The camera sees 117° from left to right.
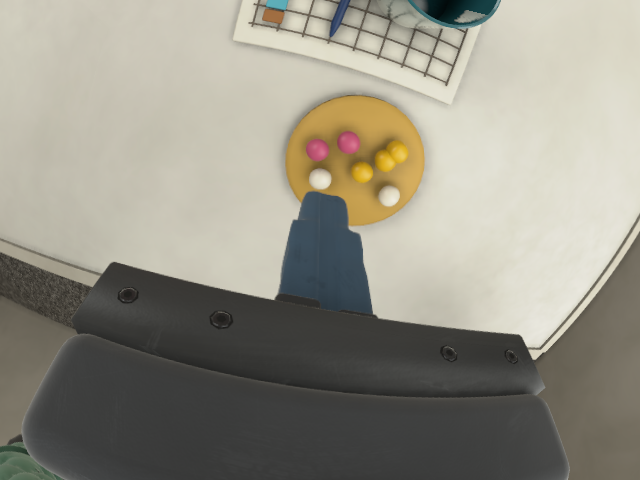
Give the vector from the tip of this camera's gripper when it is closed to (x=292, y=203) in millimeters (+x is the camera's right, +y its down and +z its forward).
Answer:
(-37, -34, 254)

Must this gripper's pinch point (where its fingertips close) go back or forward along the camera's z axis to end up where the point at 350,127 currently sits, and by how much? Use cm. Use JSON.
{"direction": "forward", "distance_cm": 18.1}

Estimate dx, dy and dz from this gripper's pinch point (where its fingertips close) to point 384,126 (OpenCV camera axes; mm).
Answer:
(72, -113, 179)

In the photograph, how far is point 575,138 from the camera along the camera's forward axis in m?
0.331

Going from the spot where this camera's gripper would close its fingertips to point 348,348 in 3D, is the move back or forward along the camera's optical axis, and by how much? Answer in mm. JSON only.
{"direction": "back", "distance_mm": 92}

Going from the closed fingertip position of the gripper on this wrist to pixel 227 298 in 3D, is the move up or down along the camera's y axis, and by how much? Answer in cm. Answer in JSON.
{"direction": "down", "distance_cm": 2.6}

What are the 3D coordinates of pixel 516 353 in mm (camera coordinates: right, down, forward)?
(52, 30, 68)

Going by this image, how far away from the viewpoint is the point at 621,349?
1.225 metres

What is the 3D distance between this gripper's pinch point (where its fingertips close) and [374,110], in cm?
22.1

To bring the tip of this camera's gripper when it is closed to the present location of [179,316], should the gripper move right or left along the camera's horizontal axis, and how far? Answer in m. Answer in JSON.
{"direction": "left", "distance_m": 0.028}

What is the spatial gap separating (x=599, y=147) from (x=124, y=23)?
2.239 ft

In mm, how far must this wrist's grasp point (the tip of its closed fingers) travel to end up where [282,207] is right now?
264

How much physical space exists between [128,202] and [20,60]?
310mm

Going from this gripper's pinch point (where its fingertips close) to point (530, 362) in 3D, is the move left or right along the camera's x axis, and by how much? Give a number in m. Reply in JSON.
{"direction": "right", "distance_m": 0.056}

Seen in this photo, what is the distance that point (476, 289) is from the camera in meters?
0.492

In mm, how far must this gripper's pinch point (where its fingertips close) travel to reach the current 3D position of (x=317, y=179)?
203

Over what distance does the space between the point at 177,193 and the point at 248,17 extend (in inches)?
9.71

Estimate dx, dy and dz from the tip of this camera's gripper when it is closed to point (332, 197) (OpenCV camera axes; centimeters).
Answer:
(0.5, -0.6, -0.8)

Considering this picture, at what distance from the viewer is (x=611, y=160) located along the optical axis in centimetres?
34.1

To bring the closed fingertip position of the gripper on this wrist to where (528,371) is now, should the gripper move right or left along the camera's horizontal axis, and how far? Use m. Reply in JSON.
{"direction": "right", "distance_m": 0.053}
